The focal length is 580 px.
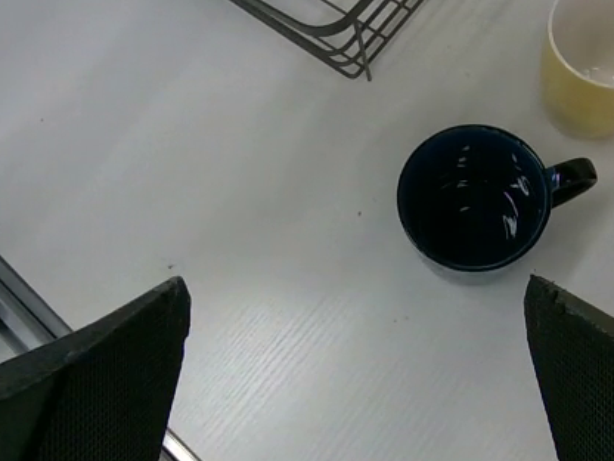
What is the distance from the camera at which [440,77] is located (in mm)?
435

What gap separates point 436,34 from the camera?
1.457 feet

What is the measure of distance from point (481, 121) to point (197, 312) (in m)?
0.256

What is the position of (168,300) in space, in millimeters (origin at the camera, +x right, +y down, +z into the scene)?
(-32, 16, 137)

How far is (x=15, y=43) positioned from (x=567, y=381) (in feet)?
1.883

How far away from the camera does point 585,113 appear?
13.63 inches

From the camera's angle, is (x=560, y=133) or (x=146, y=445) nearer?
(x=146, y=445)

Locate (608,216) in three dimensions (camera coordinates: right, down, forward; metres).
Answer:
(0.209, -0.009, 0.381)

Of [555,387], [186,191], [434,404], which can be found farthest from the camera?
[186,191]

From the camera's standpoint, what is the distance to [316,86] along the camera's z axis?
0.459 m

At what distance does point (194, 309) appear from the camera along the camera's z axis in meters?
0.442

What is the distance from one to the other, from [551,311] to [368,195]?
0.308 m

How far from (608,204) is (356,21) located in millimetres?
213

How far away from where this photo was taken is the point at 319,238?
0.430 m

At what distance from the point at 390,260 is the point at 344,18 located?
0.169m

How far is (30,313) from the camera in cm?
47.8

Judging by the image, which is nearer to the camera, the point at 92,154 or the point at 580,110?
the point at 580,110

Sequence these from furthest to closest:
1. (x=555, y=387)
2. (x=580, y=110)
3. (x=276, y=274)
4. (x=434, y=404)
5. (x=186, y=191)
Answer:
(x=186, y=191) → (x=276, y=274) → (x=434, y=404) → (x=580, y=110) → (x=555, y=387)

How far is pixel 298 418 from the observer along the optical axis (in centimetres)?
40.4

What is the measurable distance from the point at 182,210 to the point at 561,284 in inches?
11.33

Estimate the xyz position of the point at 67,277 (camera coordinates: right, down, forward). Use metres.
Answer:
(-0.189, 0.037, 0.476)

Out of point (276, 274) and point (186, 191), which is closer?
point (276, 274)

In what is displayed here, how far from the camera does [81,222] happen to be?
1.589ft
